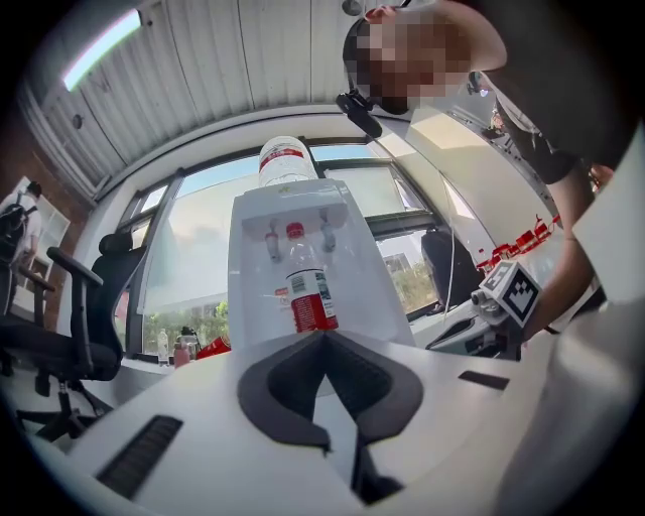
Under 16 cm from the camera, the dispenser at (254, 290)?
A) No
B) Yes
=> A
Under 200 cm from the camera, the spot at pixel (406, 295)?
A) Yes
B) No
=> A
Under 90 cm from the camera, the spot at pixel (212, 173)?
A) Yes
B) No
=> B
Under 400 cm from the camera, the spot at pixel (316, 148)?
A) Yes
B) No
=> A
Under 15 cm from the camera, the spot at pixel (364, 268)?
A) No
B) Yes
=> A
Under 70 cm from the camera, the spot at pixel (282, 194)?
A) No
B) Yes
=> B
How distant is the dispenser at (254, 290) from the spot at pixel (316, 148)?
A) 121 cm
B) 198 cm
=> B
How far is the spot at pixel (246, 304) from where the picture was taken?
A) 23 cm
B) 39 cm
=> A
